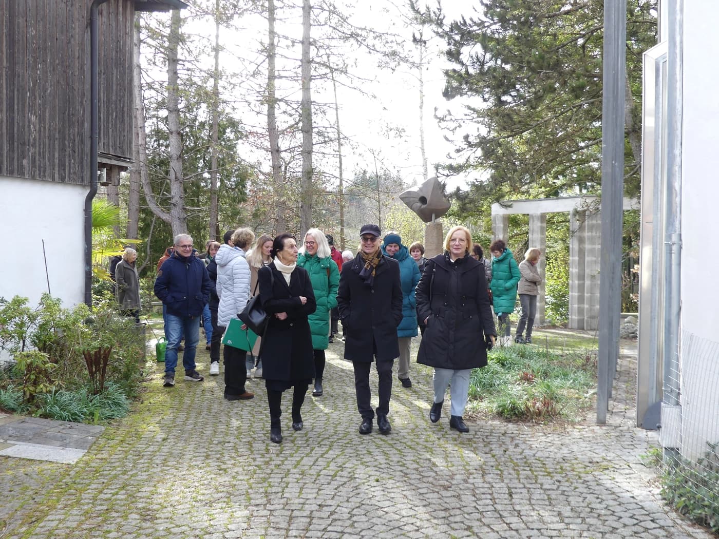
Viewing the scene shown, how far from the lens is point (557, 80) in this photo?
1170cm

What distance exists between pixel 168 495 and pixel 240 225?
901 inches

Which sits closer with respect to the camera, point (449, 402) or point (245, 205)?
point (449, 402)

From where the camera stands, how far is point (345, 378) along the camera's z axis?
9312 millimetres

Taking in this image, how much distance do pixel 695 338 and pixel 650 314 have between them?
1440 mm

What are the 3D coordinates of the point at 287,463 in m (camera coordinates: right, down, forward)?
(-0.55, 1.49, 5.40)

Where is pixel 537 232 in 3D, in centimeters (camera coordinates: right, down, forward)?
(405, -85, 1606)

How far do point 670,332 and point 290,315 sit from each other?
10.3 feet

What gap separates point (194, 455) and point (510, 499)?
101 inches

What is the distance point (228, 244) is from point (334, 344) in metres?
4.12

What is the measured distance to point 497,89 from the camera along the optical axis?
1234cm

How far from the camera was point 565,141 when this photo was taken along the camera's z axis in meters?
13.1

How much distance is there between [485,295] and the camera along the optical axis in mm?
6398

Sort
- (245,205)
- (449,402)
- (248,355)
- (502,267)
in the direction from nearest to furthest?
(449,402) → (248,355) → (502,267) → (245,205)

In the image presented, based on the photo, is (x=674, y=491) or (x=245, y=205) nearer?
(x=674, y=491)

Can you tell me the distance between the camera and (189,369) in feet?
29.8

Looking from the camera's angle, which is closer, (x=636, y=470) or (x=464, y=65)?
(x=636, y=470)

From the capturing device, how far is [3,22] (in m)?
8.82

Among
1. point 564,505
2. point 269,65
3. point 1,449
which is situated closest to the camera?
point 564,505

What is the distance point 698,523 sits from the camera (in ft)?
13.7

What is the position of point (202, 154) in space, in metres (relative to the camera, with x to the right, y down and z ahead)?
(-5.97, -4.39, 26.84)

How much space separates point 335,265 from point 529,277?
6084 millimetres

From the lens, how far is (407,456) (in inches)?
221
